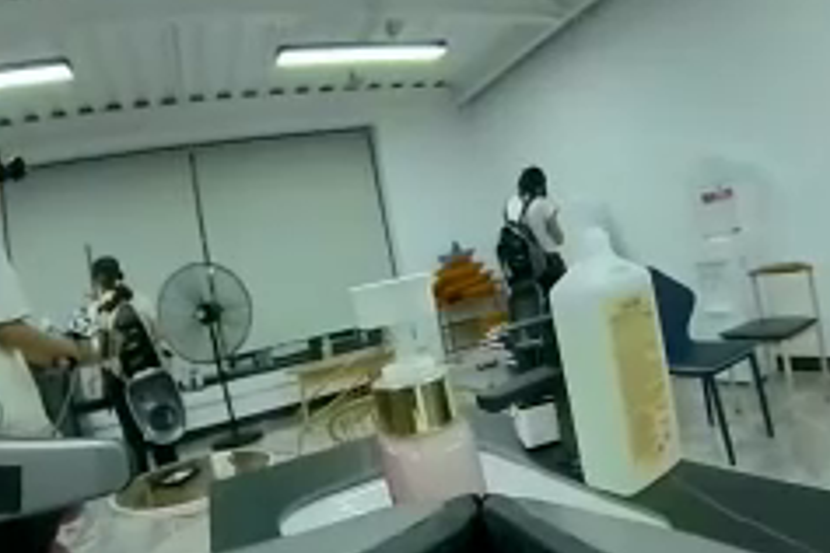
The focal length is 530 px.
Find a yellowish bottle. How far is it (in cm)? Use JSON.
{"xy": [614, 369], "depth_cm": 49.1}
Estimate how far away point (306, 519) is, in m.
0.600
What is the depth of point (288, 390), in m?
4.335
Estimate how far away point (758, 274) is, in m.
2.604
